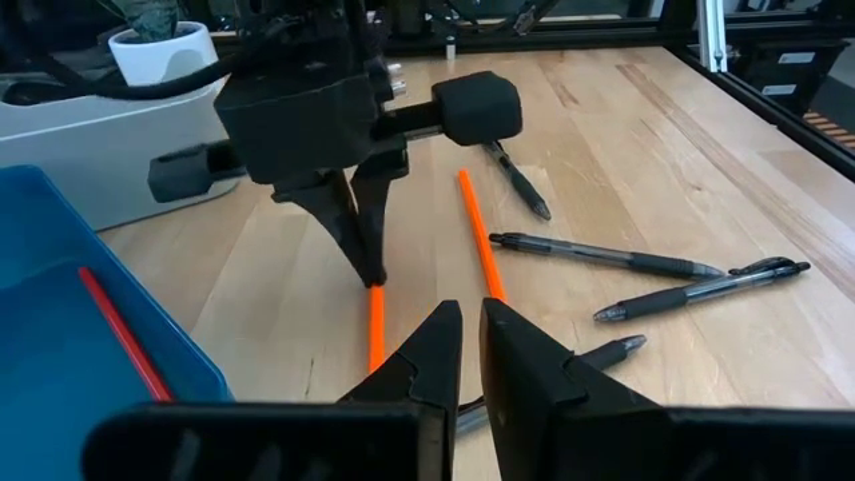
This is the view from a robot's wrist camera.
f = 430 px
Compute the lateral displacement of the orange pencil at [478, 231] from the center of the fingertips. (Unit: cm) 2.1 to the right
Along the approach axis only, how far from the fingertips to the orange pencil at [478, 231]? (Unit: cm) 18.3
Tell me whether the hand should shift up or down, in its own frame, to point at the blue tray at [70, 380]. down
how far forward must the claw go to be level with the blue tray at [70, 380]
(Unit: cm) 8.5
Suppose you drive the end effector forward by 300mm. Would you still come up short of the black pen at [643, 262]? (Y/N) N
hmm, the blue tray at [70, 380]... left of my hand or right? left
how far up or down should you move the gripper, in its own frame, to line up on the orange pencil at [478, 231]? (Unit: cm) 3.7 down
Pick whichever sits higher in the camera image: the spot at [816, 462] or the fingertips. the fingertips
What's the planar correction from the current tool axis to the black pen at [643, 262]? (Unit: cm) 11.8 to the right, 4.4 down
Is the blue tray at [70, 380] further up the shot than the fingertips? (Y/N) N
